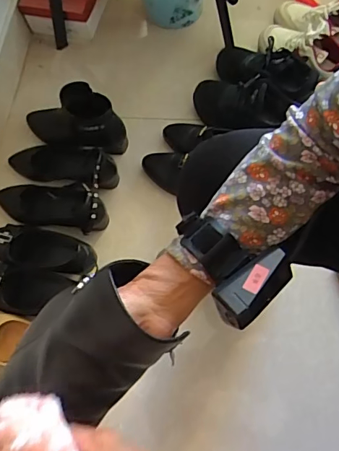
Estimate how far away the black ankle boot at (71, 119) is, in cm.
93.9
